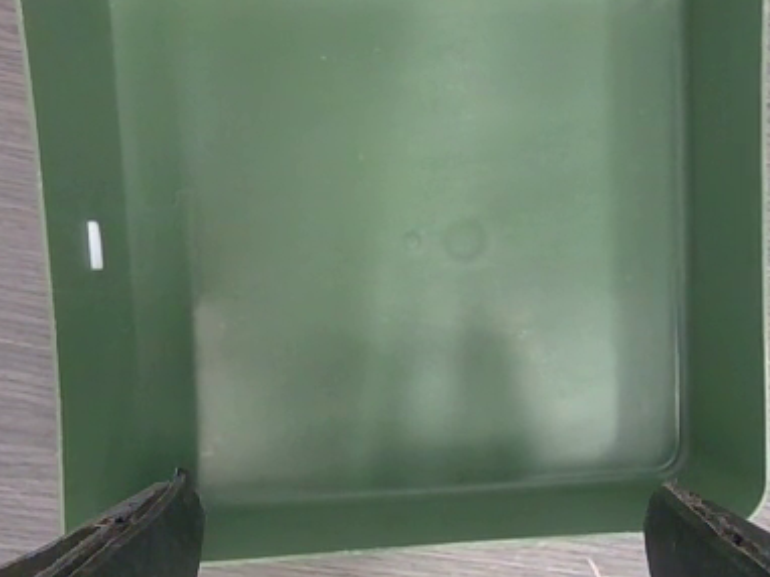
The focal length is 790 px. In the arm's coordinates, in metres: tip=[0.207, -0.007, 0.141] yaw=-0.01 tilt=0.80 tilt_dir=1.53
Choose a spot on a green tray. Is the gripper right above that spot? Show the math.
Green tray: pixel (400, 188)
Spot straight below the gripper: (415, 431)
Offset right in the picture ~ -0.006 m
Offset up in the picture ~ 0.082 m
Picture right, in the arm's axes = (cos(yaw), sin(yaw)) = (cos(-0.01), sin(-0.01)) = (1.000, -0.010)
Picture up, in the arm's axes = (-sin(yaw), cos(yaw)) = (0.010, 1.000)
Move = offset right * picture right + offset up * picture up = -0.006 * (1.000, -0.010) + 0.082 * (0.010, 1.000) = (-0.005, 0.082) m
Goal = tip + move = (0.207, -0.007) + (-0.005, 0.082) = (0.202, 0.075) m
Distance to move = sqrt((-0.005)**2 + 0.082**2) = 0.082 m
Lined up (within 0.02 m)? 0.082 >= 0.02, so no
